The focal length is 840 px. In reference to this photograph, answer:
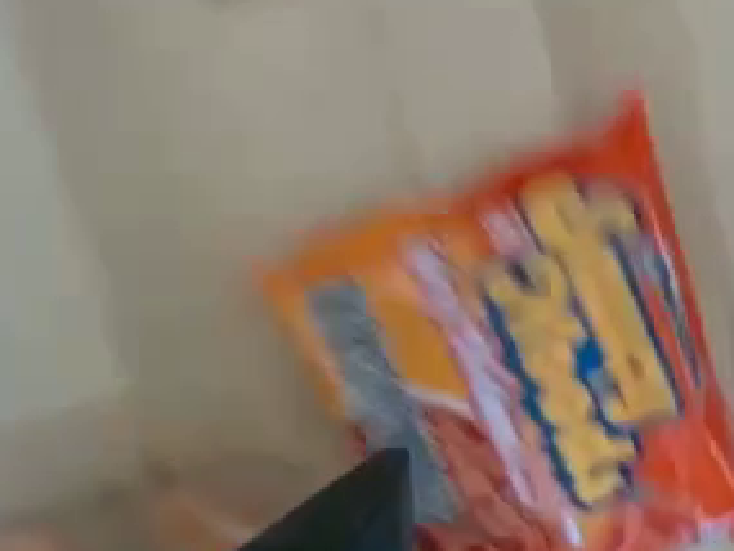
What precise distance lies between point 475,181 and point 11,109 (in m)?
0.125

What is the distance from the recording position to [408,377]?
0.813 ft

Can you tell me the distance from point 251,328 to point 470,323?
0.208 feet

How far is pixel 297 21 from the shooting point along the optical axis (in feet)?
0.804

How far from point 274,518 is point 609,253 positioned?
0.131 m

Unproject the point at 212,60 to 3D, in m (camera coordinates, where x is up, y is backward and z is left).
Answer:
(0.058, -0.243, 0.040)

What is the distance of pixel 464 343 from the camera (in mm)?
249

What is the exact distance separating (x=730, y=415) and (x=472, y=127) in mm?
130

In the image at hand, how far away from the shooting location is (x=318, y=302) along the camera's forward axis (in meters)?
0.249

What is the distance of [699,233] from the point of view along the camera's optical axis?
0.265m

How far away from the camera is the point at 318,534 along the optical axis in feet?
0.255

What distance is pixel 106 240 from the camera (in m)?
0.242

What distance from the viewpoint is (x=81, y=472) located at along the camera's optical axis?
0.244 metres

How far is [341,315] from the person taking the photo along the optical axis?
0.249 metres

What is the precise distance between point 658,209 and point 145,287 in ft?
0.511

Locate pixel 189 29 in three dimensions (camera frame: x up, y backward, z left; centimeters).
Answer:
(6.5, -24.2, 4.6)

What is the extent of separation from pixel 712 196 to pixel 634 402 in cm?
7.3

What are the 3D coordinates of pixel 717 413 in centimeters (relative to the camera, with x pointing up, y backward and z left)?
(-4.6, -26.4, -11.7)
